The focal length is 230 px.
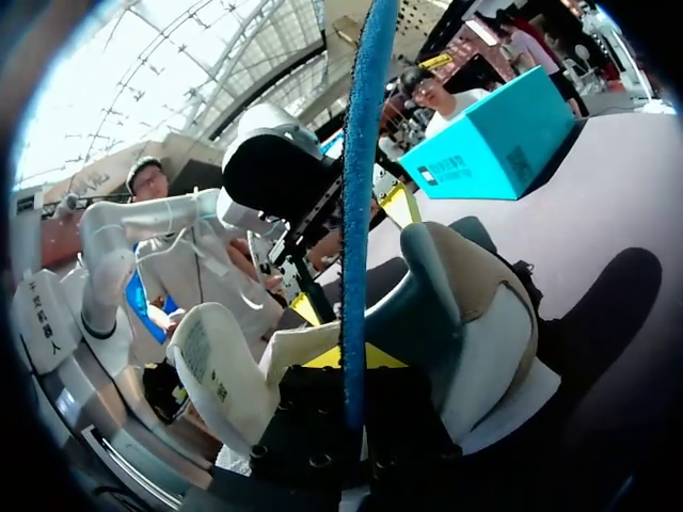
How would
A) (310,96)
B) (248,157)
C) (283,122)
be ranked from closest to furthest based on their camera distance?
(248,157) → (283,122) → (310,96)

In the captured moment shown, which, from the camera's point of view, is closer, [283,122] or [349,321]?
[349,321]

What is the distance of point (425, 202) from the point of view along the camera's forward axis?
0.596m

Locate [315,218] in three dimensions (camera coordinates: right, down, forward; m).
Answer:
(-0.037, -0.040, 0.196)

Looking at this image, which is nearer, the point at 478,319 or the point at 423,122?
the point at 478,319

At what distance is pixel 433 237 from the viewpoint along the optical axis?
89 mm

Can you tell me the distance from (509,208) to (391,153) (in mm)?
4395

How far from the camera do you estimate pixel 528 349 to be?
76 millimetres

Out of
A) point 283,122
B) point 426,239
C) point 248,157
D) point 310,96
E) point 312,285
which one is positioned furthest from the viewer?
point 310,96

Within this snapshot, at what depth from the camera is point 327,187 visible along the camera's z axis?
0.183m

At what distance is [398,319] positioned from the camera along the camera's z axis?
114 millimetres

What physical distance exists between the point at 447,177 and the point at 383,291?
0.853 ft

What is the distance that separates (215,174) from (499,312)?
652.0 cm

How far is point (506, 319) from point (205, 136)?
6.368 m

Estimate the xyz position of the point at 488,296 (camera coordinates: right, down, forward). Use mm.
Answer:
(52, 13, 77)

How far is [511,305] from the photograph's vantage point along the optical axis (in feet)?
0.253

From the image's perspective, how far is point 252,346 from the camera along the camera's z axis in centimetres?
83.1

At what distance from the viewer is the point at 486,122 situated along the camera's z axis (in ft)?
0.716

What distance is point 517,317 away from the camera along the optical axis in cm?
7.6

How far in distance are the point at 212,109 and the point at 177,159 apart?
4.806 ft

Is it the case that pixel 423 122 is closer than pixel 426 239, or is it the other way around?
pixel 426 239

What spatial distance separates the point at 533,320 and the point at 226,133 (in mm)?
6502

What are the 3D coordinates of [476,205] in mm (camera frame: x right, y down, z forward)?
(211, -101, 347)
